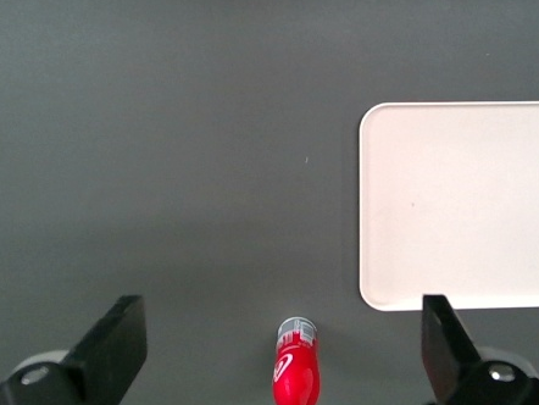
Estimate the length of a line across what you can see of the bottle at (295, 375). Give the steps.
Physical size: about 5.3 cm
Edge pixels: (273, 375), (320, 375)
Size in pixels = 320 - 273 = 47 px
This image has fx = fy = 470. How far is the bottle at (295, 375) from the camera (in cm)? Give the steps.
Distance from the camera = focal length * physical size / size in pixels = 470 * 5.3 / 47 = 53.0 cm
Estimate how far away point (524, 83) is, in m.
0.581
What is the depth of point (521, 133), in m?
0.588
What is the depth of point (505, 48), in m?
0.575
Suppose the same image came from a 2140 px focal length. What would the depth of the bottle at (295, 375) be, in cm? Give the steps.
Distance from the camera = focal length * physical size / size in pixels = 2140 * 5.3 / 47 = 241.3 cm
